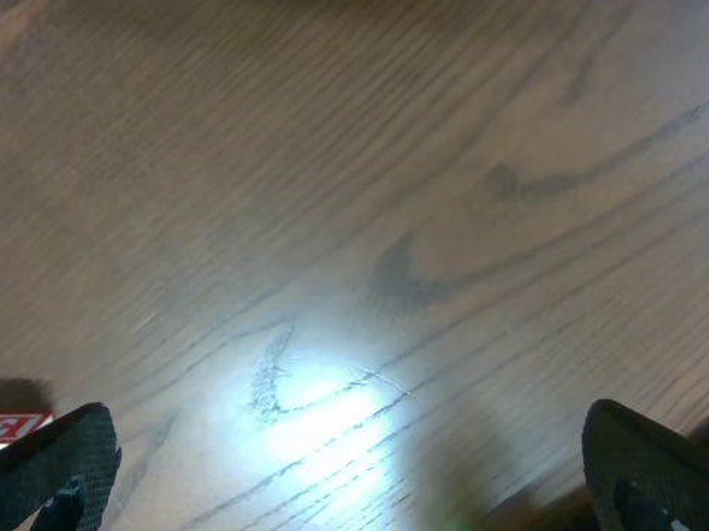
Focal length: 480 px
- How far off is pixel (604, 105) from whoever took this picture?
- 23.8 cm
- How far off is pixel (381, 62) from whoever took this picture?
- 22.7 cm
- How far off is pixel (46, 256) from whoever took this picture?
- 23.3 cm
- How far off is pixel (653, 508) from whoever took this picture?
- 7.3 cm
- How far off is pixel (617, 250) from whoever took this picture?
- 25.4 cm
